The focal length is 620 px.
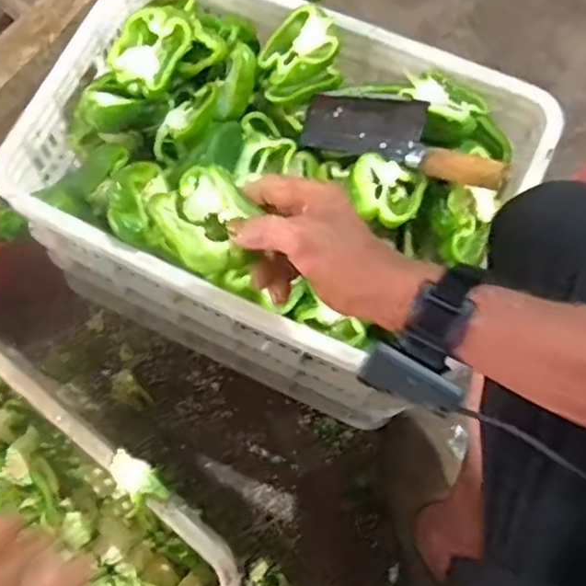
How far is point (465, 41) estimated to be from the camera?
3.728 ft

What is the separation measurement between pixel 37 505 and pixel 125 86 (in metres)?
0.462

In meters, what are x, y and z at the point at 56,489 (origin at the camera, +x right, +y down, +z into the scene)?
(-0.257, 0.214, 0.626)

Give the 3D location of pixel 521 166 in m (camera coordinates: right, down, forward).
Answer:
(0.242, -0.133, 0.737)

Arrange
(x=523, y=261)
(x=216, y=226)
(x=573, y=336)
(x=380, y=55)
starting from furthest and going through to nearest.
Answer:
(x=380, y=55), (x=523, y=261), (x=216, y=226), (x=573, y=336)

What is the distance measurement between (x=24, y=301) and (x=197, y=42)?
407 millimetres

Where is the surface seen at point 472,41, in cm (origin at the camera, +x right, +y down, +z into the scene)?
(28.8, -41.1, 113.6)

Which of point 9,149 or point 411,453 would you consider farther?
point 411,453

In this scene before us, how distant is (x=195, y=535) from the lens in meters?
0.512

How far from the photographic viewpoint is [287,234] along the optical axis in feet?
1.451

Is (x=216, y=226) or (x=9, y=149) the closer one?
(x=216, y=226)

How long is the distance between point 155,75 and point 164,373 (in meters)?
0.386

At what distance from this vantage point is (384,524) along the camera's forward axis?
778 millimetres

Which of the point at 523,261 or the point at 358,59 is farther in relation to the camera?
the point at 358,59

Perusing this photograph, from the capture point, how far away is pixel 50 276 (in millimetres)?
834

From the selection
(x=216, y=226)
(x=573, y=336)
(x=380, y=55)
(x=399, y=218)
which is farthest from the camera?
(x=380, y=55)

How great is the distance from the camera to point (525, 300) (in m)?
0.414

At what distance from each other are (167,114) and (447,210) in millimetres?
308

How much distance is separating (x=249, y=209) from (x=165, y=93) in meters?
0.249

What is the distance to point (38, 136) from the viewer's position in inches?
26.59

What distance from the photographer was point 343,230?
1.473 ft

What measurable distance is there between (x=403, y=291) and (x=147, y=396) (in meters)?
0.495

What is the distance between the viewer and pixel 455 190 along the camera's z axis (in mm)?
649
